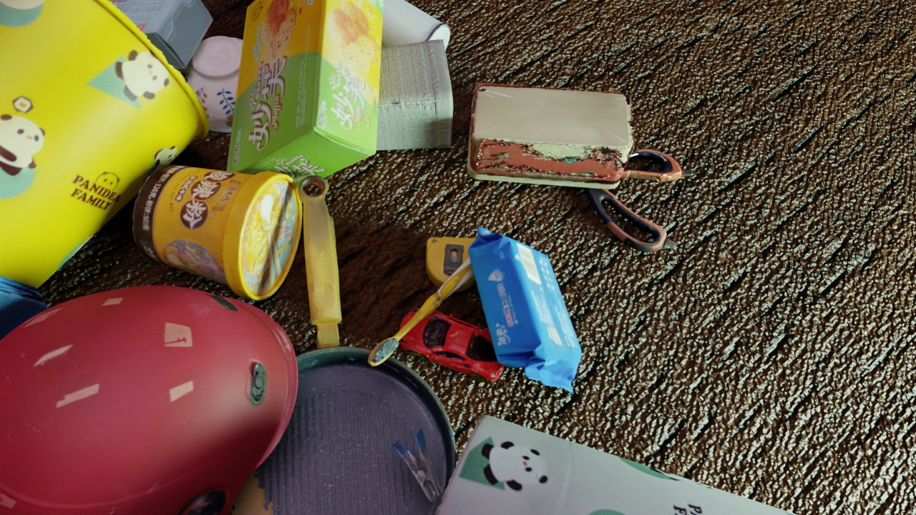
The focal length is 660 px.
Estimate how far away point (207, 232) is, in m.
0.553
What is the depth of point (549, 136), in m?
0.653
